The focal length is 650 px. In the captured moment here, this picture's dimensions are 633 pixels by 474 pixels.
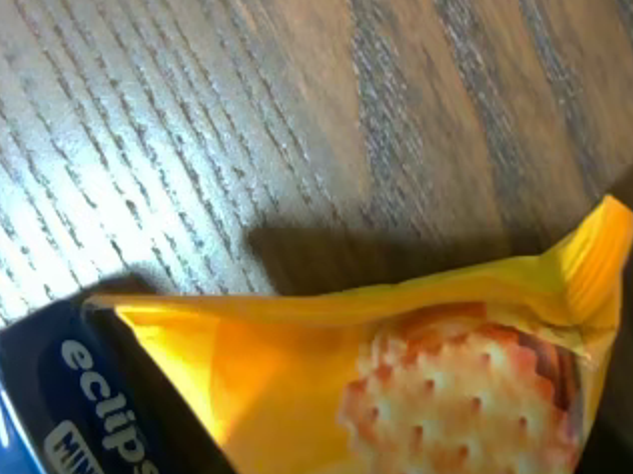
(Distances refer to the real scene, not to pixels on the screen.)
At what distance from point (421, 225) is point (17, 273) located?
2.40 inches

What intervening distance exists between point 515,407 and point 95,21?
0.256ft

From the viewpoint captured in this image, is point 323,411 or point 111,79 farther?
point 111,79

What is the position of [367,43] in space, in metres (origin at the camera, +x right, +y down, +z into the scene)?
(0.007, -0.028, 0.093)

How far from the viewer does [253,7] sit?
94 millimetres

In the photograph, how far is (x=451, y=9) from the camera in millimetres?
90

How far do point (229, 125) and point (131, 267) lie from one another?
0.086 feet

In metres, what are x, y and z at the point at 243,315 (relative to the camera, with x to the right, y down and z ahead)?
(-0.008, 0.009, 0.078)

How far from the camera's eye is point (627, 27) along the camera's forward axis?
0.09m

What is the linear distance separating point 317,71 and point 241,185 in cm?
2.0

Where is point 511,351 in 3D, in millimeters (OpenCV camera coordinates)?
(22, 13, 71)

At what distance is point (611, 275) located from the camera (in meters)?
0.08

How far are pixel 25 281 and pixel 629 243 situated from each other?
9.0 cm

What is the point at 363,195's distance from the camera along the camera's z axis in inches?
3.81

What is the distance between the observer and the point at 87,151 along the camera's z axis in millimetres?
101

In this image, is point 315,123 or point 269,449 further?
point 315,123

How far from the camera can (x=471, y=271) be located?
0.09m

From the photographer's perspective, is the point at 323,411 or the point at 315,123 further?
the point at 315,123

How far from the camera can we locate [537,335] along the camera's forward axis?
7.1 centimetres

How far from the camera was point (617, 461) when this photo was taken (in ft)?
0.24

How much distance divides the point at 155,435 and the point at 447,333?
2.00 inches
